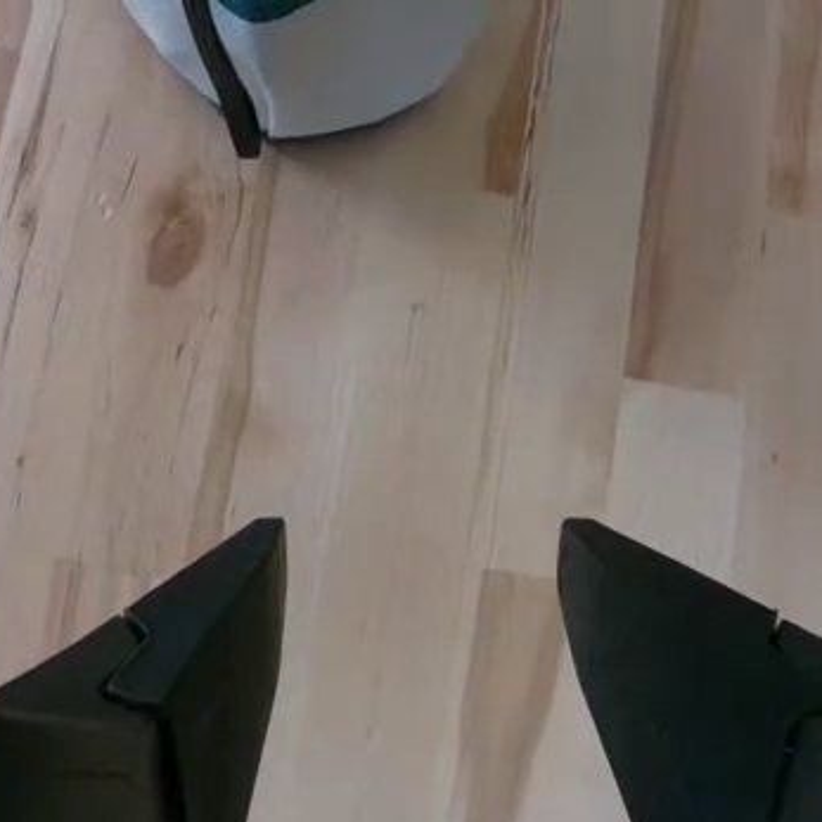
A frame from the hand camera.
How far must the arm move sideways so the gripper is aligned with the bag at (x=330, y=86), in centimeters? About 1.9 cm to the left, I think.
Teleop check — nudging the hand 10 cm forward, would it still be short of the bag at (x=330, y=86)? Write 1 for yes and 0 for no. 1
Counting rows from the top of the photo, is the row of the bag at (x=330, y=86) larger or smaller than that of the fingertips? The row number is smaller for the bag at (x=330, y=86).
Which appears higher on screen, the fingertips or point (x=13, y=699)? In the camera image, the fingertips appear higher than point (x=13, y=699).
